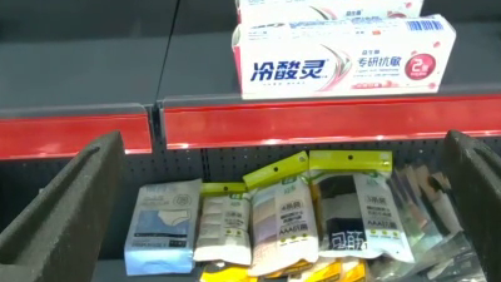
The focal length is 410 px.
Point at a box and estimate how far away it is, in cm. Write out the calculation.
Position in the image: (357, 57)
Opposite edges: (236, 61), (450, 53)
Apparent span = √((450 − 236)² + (61 − 53)²) = 214 px
Physical span ≈ 18.2 cm
Distance from the camera = focal length × physical span ÷ apparent span = 410 × 18.2 ÷ 214 = 34.9 cm
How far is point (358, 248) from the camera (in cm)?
64.1
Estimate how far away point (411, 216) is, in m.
0.753
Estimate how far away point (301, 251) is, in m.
0.673
